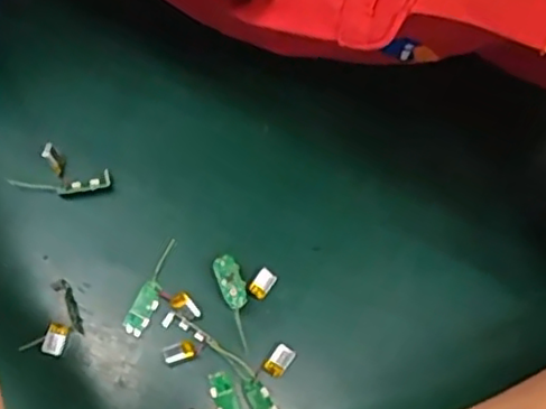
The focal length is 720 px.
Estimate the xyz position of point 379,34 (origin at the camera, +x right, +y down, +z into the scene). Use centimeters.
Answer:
(3.6, -5.9, 25.2)

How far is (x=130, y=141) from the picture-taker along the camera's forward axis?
1.289 ft

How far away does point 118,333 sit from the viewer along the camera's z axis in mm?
362

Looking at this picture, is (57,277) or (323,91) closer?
(57,277)

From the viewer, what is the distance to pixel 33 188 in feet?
1.241

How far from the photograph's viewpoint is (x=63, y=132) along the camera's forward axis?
0.391 meters

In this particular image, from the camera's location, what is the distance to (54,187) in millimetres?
377

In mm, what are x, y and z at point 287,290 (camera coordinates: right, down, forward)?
(7, 45, 376)

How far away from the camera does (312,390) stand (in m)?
0.361

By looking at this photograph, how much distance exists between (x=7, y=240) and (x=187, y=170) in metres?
0.103

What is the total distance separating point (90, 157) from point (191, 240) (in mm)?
73

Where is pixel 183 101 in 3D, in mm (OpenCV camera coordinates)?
(-51, -58, 405)

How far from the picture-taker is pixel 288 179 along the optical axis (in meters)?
0.397

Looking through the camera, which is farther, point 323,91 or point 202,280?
point 323,91

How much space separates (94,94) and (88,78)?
1.1 centimetres

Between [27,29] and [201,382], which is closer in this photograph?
[201,382]

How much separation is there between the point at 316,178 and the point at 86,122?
132mm

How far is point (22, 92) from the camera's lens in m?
0.394

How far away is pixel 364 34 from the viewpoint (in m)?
0.254

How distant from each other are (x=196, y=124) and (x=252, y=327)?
117 mm
